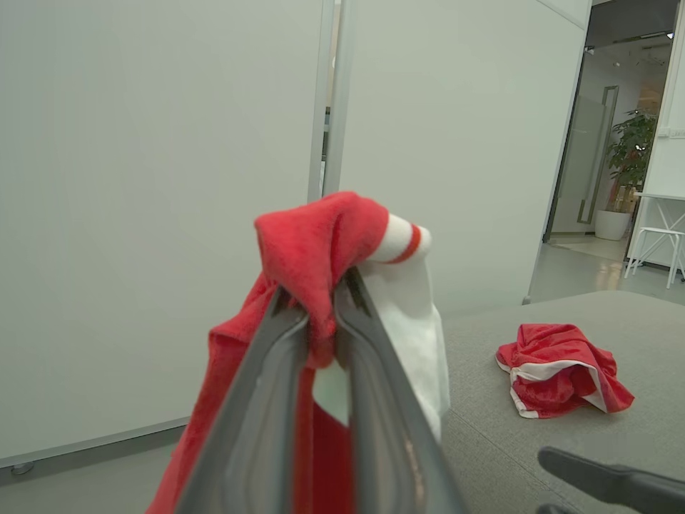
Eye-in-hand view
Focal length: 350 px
Guess how far point column 596, row 433 is from the lens. (Unit: cm)
Answer:
46.7 centimetres
Tell me the distance from the camera to point column 662, row 464. (Unit: cm)
Answer:
42.2 centimetres
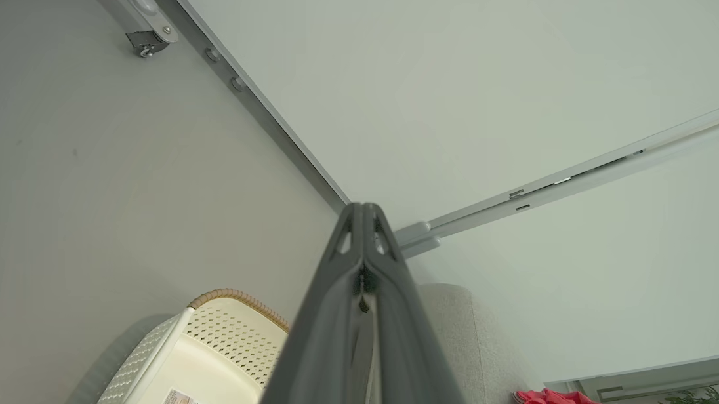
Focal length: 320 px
Guess how far point column 284, row 197 is from the lens. (Unit: cm)
Answer:
81.6 centimetres
Tell me the distance from the camera to point column 179, row 145. (Unit: cm)
Answer:
61.3 centimetres
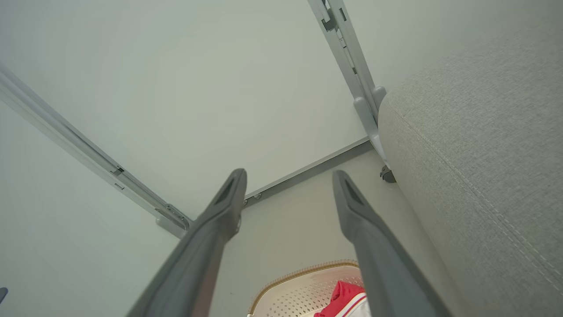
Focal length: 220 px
Guess how far point column 124, row 50 is from the lens. (Unit: cm)
Answer:
67.0 centimetres
Tell me the distance from the camera to point column 398, row 144. (Unit: cm)
Answer:
39.2 centimetres
